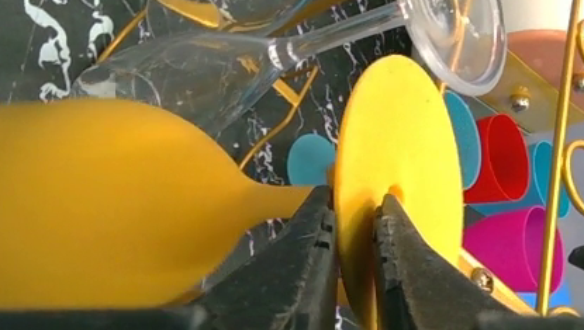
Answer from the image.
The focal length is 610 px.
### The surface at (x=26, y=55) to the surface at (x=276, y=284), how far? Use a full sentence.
The distance from the surface at (x=26, y=55) to the surface at (x=276, y=284) is 41.1 cm.

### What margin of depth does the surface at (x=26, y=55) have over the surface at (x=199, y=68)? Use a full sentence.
The depth gap between the surface at (x=199, y=68) and the farther surface at (x=26, y=55) is 16.3 cm.

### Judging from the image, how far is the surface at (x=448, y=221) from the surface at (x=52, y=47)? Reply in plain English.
Straight-line distance, the surface at (x=448, y=221) to the surface at (x=52, y=47): 37.2 cm.

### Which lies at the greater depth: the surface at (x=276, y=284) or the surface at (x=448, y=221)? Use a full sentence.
Given the surface at (x=276, y=284) and the surface at (x=448, y=221), the farther one from the lens is the surface at (x=448, y=221).

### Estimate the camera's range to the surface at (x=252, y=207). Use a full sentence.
Measured from the camera, the surface at (x=252, y=207) is 17.1 cm away.

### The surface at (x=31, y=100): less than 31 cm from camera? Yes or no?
No.

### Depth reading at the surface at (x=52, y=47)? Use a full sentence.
Looking through the camera, the surface at (x=52, y=47) is about 45.7 cm away.

